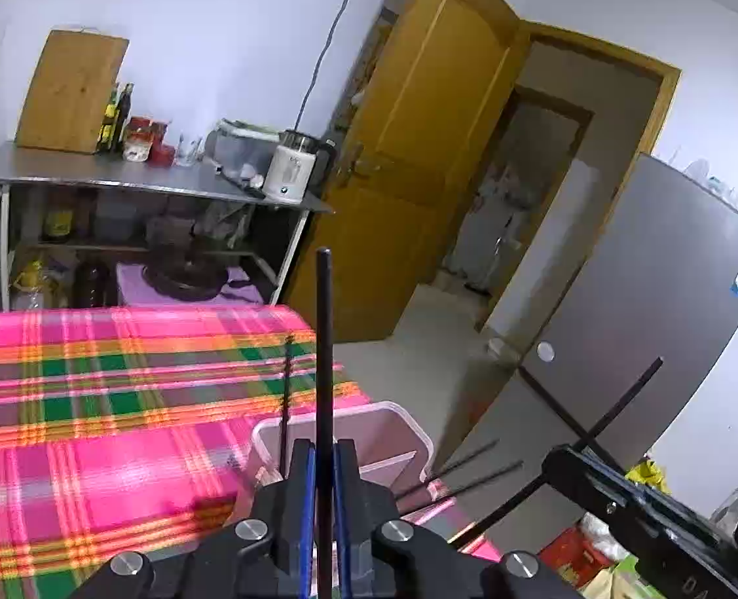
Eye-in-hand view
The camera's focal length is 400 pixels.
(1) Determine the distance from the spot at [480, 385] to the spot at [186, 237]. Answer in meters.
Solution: They're about 1.856 meters apart.
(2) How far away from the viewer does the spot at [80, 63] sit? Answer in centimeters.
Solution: Its depth is about 93.7 centimeters.
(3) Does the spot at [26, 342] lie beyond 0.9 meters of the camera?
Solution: no
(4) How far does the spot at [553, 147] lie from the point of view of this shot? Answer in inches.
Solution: 122.6 inches from the camera.
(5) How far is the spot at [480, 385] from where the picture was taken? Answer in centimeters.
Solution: About 238.9 centimeters from the camera.
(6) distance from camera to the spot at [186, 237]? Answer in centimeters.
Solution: I'd say 145.7 centimeters.
